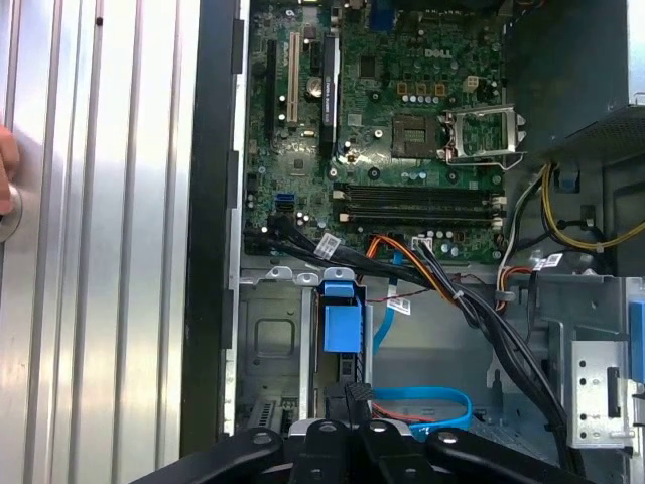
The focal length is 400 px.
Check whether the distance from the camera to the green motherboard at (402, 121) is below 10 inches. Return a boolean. false
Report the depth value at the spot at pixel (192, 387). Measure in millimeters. 206 millimeters
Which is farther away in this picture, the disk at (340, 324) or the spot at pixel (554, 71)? the spot at pixel (554, 71)
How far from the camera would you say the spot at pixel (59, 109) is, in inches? 15.3 inches
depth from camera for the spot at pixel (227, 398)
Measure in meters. 0.214 meters
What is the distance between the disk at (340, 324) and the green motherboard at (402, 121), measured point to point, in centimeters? 23.3 centimeters
